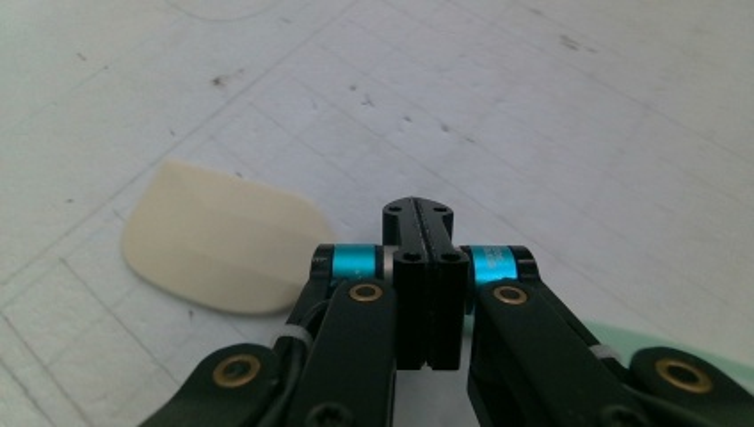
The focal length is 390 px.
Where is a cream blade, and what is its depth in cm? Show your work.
Location: (214, 244)
Endpoints: (208, 307), (244, 180)
Size in pixels = √((244 - 208)² + (307 - 180)²) = 132 px
Physical size ≈ 4.3 cm
Distance from the camera = focal length × physical size / size in pixels = 390 × 4.3 / 132 = 12.7 cm
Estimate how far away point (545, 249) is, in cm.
12.5
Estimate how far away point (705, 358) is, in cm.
11.2
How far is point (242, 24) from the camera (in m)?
0.164
